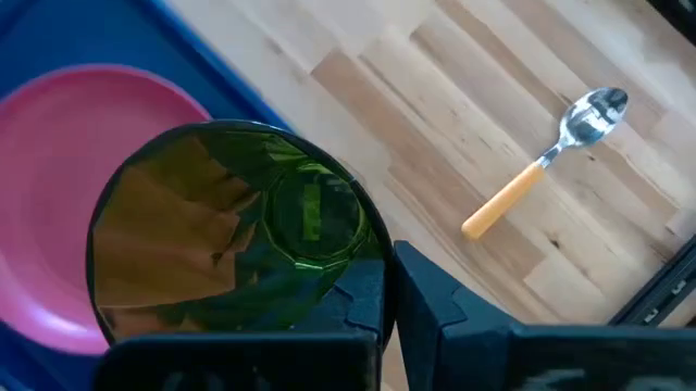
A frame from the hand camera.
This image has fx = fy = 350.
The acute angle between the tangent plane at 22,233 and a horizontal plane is 30°.
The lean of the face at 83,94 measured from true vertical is 53°.
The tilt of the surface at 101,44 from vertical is 89°.
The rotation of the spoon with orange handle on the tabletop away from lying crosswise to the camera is 45°.
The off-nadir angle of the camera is 2°.
